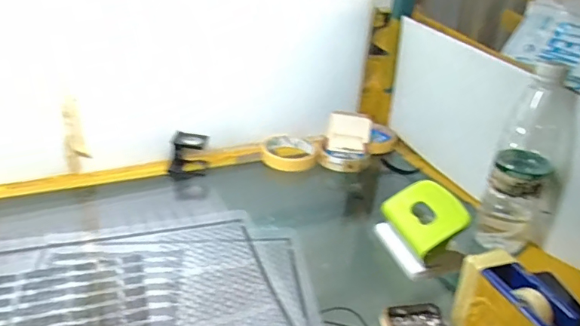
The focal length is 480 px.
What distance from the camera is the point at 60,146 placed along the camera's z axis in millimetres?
683

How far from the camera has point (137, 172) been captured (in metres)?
0.713

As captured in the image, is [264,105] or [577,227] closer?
[577,227]

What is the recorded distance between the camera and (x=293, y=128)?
0.841 metres

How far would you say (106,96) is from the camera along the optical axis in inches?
31.40

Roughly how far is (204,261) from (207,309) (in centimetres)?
7.4

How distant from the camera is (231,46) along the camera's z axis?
0.821 m

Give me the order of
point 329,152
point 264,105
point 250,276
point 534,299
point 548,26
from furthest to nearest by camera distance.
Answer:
point 264,105, point 329,152, point 548,26, point 250,276, point 534,299

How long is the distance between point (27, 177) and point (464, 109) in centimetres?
62.5

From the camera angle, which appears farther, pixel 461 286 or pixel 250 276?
pixel 250 276

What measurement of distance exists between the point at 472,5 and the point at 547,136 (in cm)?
47.5

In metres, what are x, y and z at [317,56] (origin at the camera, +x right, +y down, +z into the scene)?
(0.047, -0.177, 0.804)

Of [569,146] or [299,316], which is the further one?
[569,146]

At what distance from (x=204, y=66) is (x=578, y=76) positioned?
560 mm

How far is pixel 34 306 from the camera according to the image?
1.512 feet

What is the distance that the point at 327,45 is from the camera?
0.795 m

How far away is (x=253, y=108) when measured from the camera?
844mm

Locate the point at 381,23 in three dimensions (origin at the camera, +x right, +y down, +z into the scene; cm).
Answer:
(15.6, -23.7, 82.2)

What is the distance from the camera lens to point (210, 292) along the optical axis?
48.8 centimetres

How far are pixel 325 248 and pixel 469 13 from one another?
0.556m

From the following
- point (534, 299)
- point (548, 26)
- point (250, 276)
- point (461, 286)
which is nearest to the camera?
point (534, 299)

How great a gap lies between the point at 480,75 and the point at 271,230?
351mm

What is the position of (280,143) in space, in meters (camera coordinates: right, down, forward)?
(-0.015, -0.033, 0.796)
